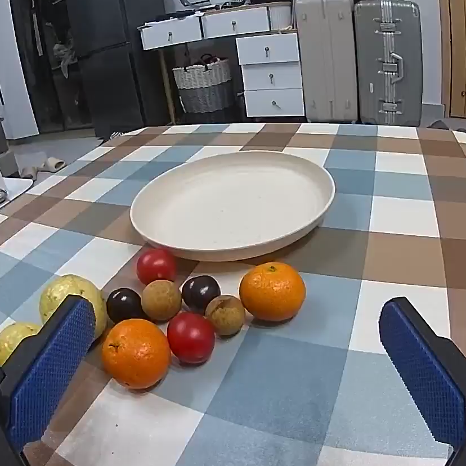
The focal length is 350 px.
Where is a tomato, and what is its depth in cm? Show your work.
Location: (157, 264)
Opposite edges: (136, 268), (175, 262)
Size in the image = √((175 - 136)² + (268 - 262)²) = 39 px
True size ≈ 3.3 cm
Depth = focal length · true size / size in the image = 350 · 3.3 / 39 = 29.6 cm
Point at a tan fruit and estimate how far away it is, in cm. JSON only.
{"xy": [160, 299], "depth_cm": 23.8}
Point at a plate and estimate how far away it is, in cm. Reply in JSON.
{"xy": [238, 205], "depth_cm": 38.5}
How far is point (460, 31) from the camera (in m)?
1.799
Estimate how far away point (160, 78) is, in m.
2.445
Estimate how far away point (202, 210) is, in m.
0.387
